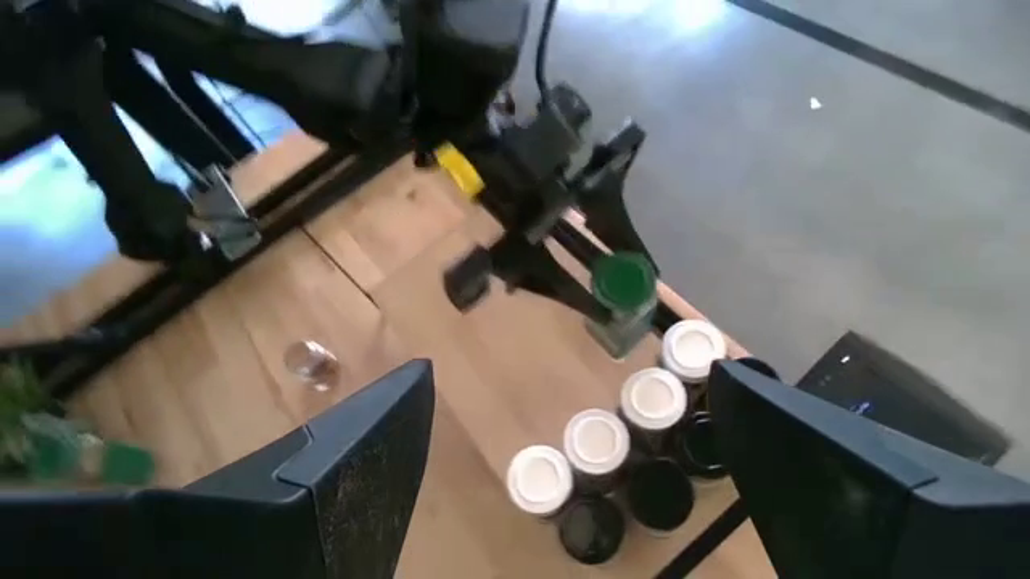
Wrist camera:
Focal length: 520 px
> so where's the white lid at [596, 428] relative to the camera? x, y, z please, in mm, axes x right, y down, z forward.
(50, 95, 364)
